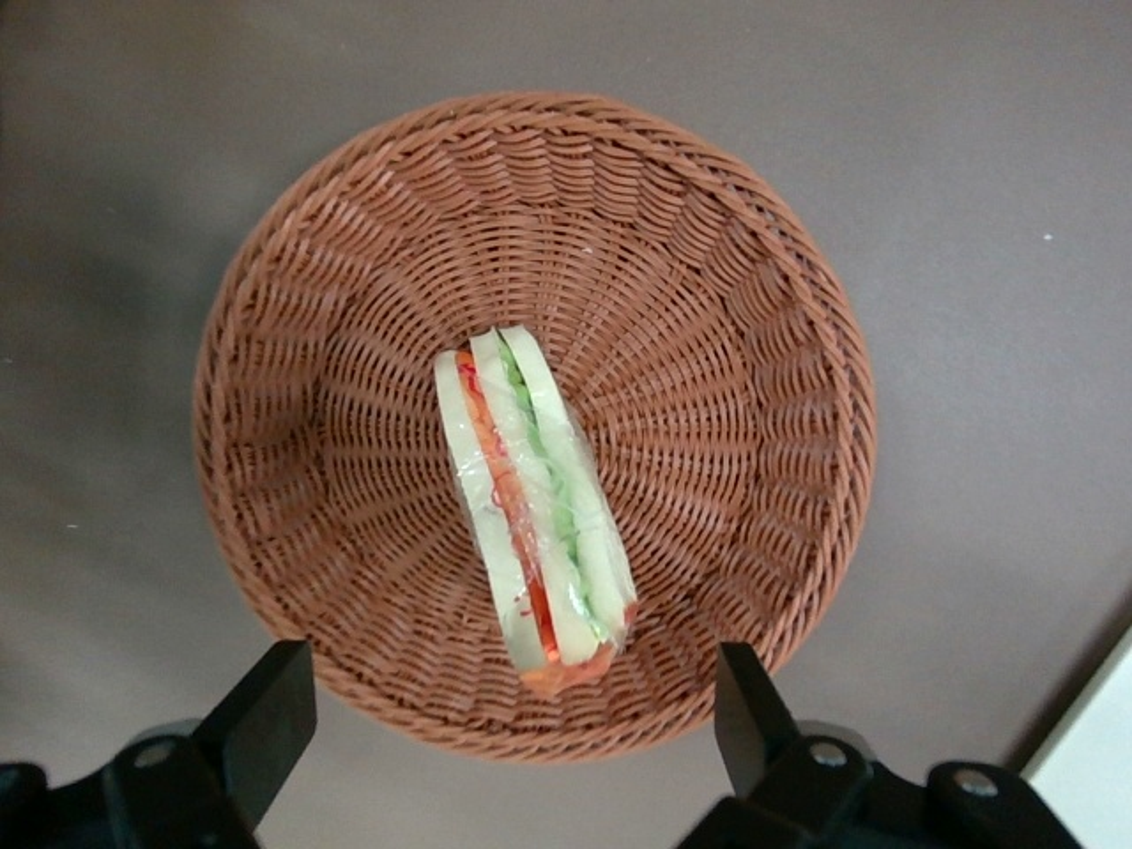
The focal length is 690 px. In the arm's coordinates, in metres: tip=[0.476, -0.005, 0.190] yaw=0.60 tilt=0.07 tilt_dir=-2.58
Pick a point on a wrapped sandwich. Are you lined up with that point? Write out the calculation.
Wrapped sandwich: at (531, 504)
Where the gripper would land: (553, 540)
Gap right in the image ≈ -0.009 m
Gap up in the image ≈ 0.010 m
Image right, in the arm's axes = (cos(yaw), sin(yaw)) = (cos(0.60), sin(0.60)) = (0.825, 0.565)
Image up, in the arm's axes = (-sin(yaw), cos(yaw)) = (-0.565, 0.825)
Move = gap right * image right + gap up * image up = -0.009 * (0.825, 0.565) + 0.010 * (-0.565, 0.825) = (-0.013, 0.003) m
Goal = tip + move = (0.476, -0.005) + (-0.013, 0.003) = (0.463, -0.002) m
Distance to move = sqrt((-0.013)^2 + 0.003^2) = 0.013 m
Lined up (within 0.02 m)? 0.013 < 0.02, so yes
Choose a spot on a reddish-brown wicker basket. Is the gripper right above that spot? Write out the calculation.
Reddish-brown wicker basket: at (708, 266)
Where the gripper would land: (553, 540)
Gap right in the image ≈ 0.063 m
Gap up in the image ≈ 0.101 m
Image right, in the arm's axes = (cos(yaw), sin(yaw)) = (cos(0.60), sin(0.60)) = (0.825, 0.565)
Image up, in the arm's axes = (-sin(yaw), cos(yaw)) = (-0.565, 0.825)
Move = gap right * image right + gap up * image up = 0.063 * (0.825, 0.565) + 0.101 * (-0.565, 0.825) = (-0.005, 0.119) m
Goal = tip + move = (0.476, -0.005) + (-0.005, 0.119) = (0.471, 0.114) m
Distance to move = sqrt((-0.005)^2 + 0.119^2) = 0.119 m
Lined up (within 0.02 m)? 0.119 >= 0.02, so no
